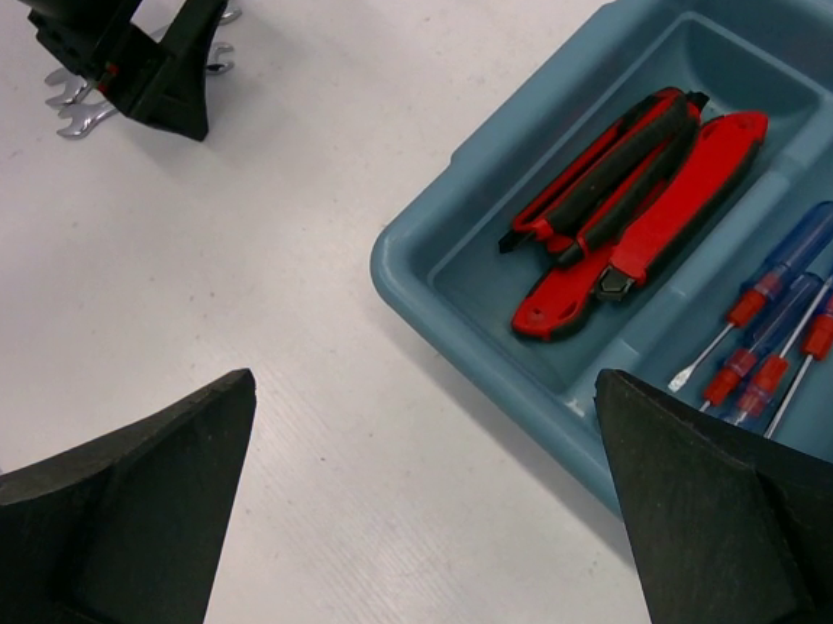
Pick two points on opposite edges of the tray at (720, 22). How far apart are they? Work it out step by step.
Physical span ≈ 17.6 cm
Edge pixels: (537, 73), (753, 268)
Span in pixels = √((753 - 537)² + (268 - 73)²) = 291 px
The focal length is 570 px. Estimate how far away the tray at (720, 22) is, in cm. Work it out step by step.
Depth = focal length · physical span / span in pixels = 570 · 17.6 / 291 = 34.5 cm
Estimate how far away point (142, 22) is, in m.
0.493
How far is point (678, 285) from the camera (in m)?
0.294
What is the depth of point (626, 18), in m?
0.327
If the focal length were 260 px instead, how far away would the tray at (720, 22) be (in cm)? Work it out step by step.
Depth = focal length · physical span / span in pixels = 260 · 17.6 / 291 = 15.7 cm
